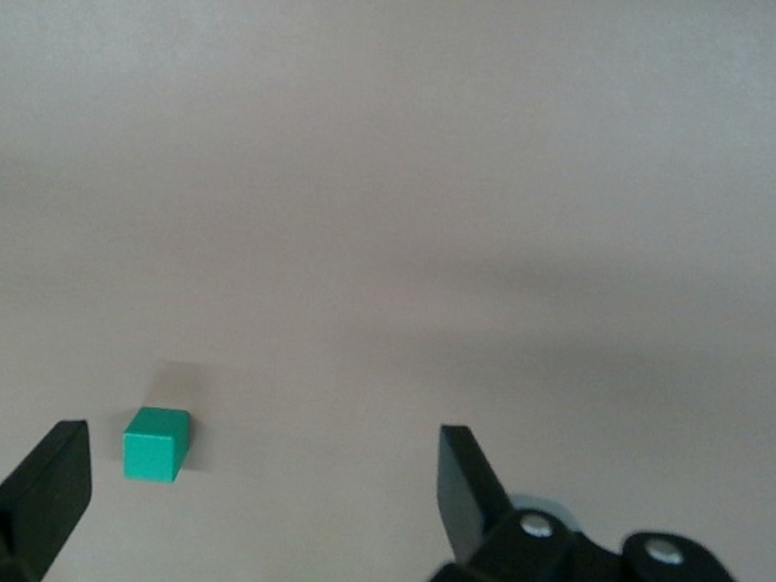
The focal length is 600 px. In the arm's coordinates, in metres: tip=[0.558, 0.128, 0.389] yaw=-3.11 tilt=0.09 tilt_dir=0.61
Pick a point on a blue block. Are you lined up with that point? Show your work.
Blue block: at (155, 438)
Spot straight below the gripper: (325, 217)
Gap right in the image ≈ -0.159 m
Gap up in the image ≈ -0.204 m
Image right, in the arm's axes = (cos(yaw), sin(yaw)) = (cos(-3.11), sin(-3.11)) = (-1.000, -0.032)
Image up, in the arm's axes = (-sin(yaw), cos(yaw)) = (0.032, -1.000)
Move = gap right · image right + gap up · image up = -0.159 · (-1.000, -0.032) + (-0.204) · (0.032, -1.000) = (0.152, 0.209) m
Target = tip + move = (0.558, 0.128) + (0.152, 0.209) = (0.710, 0.337) m
Distance to move = √(0.152² + 0.209²) = 0.258 m
Lined up (within 0.02 m)? 0.258 ≥ 0.02, so no
